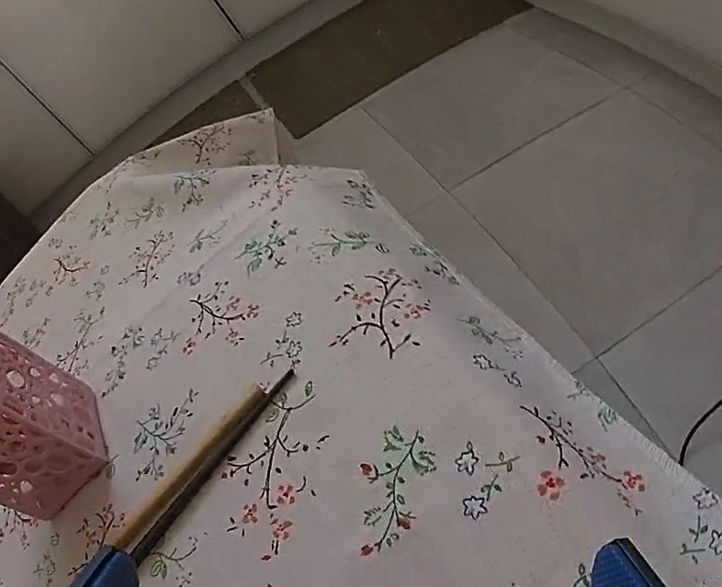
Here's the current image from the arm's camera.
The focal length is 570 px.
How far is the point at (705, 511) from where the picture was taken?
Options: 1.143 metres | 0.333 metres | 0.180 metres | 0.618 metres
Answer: 0.180 metres
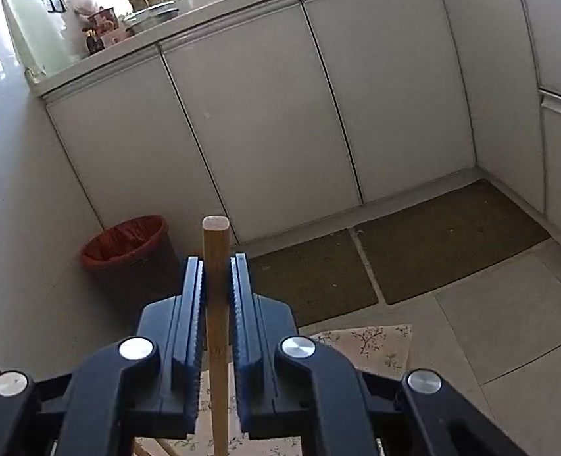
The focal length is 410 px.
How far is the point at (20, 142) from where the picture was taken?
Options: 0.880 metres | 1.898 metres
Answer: 0.880 metres
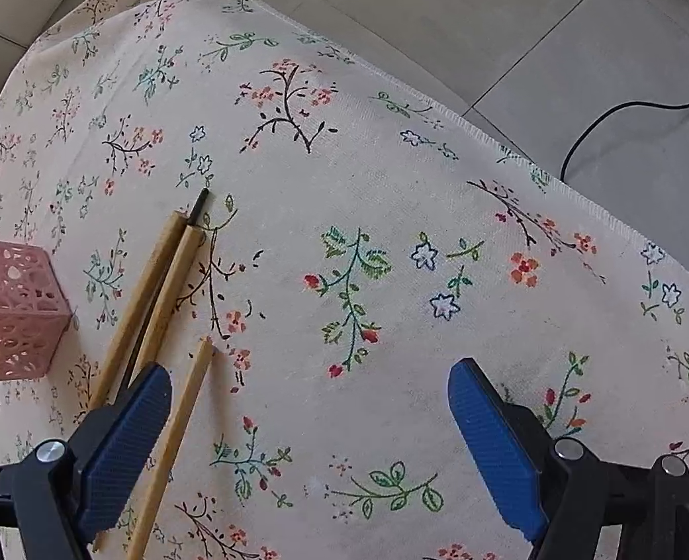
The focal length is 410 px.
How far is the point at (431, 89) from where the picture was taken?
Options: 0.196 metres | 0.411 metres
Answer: 0.411 metres
